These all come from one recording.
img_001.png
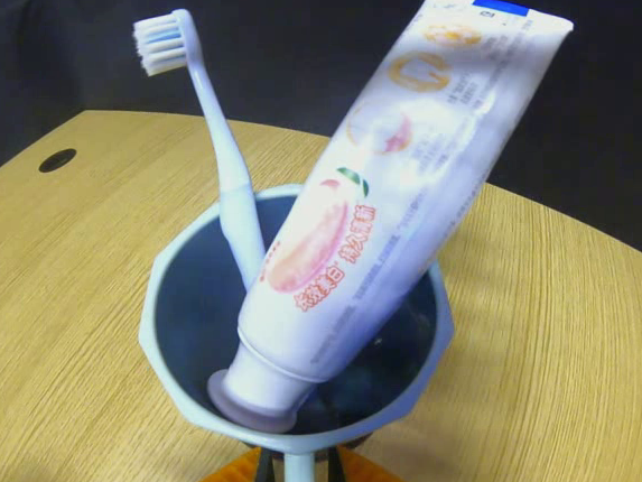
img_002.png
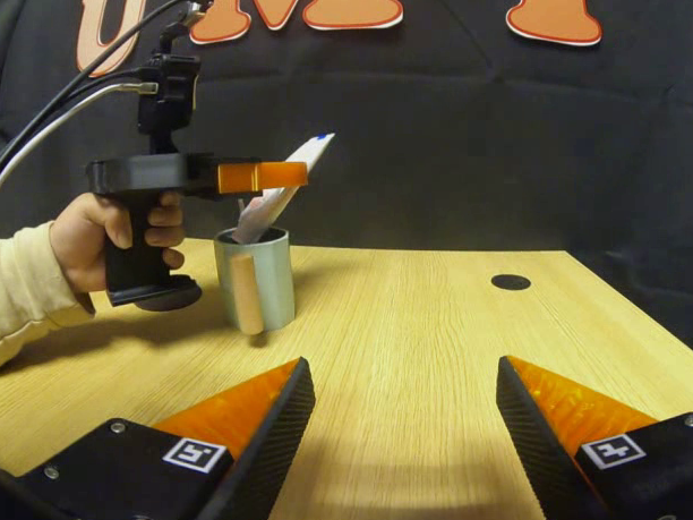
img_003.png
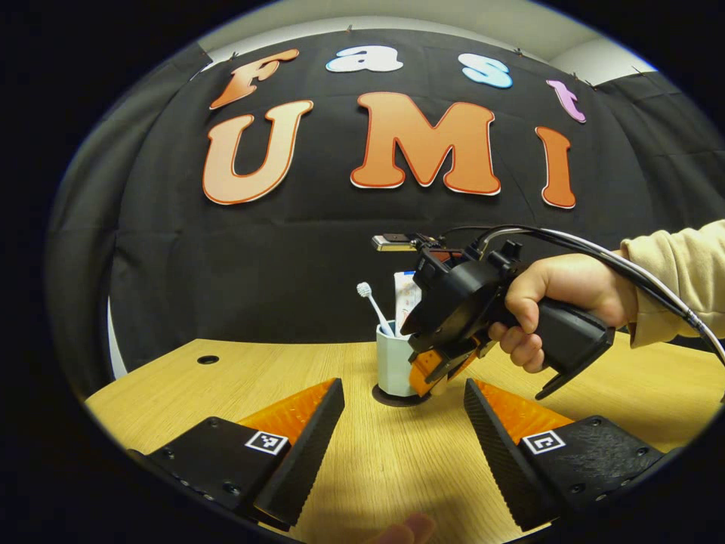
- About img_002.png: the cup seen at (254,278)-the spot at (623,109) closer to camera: The cup seen at (254,278).
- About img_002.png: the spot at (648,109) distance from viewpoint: 369 millimetres.
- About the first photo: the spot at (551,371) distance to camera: 215 millimetres.
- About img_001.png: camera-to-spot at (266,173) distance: 375 millimetres.
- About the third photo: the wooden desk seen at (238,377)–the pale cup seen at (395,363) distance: 301 millimetres.
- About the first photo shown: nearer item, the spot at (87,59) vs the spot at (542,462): The spot at (542,462).
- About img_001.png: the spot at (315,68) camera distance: 380 millimetres.
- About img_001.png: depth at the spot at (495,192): 365 millimetres.
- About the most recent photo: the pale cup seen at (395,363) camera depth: 286 millimetres.
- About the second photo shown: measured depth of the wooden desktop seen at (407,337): 337 millimetres.
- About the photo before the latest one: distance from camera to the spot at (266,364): 295 millimetres.
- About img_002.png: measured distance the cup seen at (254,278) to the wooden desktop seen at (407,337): 154 millimetres.
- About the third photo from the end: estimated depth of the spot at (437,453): 177 millimetres.
